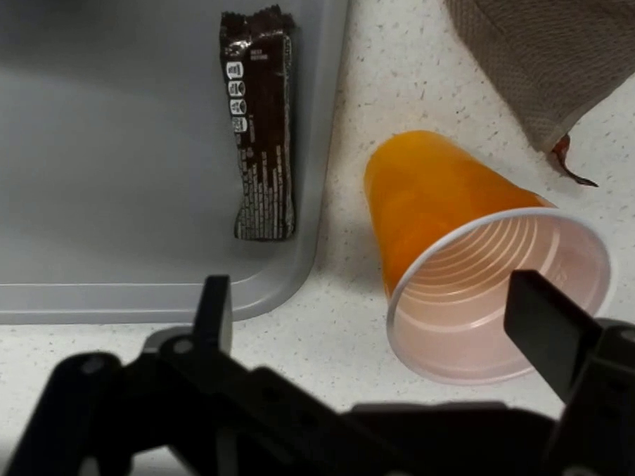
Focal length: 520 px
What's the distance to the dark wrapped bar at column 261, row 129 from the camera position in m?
0.251 m
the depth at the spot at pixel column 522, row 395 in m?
0.431 m
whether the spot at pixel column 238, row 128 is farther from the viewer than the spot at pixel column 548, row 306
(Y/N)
Y
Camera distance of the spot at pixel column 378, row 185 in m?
0.270 m
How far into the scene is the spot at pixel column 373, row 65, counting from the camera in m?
0.268 m
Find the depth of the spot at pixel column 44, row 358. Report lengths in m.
0.351 m
